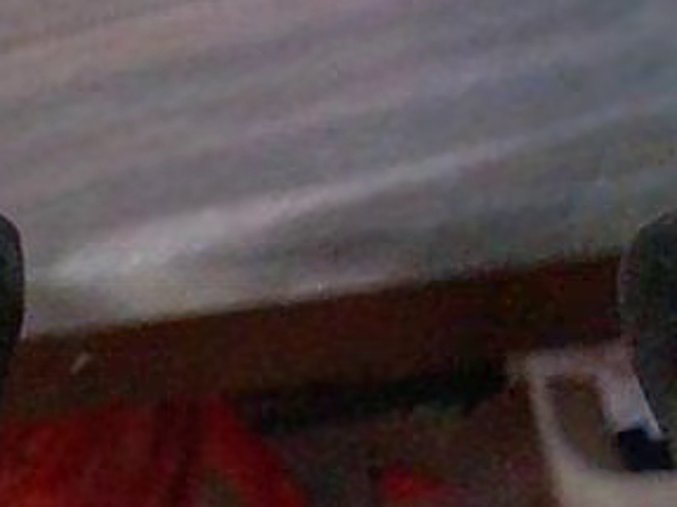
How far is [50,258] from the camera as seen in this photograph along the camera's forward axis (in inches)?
6.64

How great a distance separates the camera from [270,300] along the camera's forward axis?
6.71 inches

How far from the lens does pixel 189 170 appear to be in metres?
0.178

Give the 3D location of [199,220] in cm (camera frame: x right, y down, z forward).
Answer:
(-2.5, -0.6, 16.8)

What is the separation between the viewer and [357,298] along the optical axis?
6.73 inches

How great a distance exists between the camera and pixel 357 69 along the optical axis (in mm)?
190

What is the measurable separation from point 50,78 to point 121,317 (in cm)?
6.8

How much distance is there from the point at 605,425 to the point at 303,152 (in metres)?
0.552

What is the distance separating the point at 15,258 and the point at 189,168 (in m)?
0.081

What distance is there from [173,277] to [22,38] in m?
0.092

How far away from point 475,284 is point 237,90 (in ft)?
0.207

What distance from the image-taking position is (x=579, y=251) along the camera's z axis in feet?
0.537

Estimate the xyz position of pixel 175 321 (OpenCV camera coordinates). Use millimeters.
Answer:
(-30, 12, 173)

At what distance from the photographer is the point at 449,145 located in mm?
170

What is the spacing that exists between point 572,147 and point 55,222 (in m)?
0.093

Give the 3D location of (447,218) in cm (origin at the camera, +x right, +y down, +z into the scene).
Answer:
(1.8, -0.6, 16.3)

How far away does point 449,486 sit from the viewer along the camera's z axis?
0.892m

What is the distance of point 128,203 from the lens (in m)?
0.174
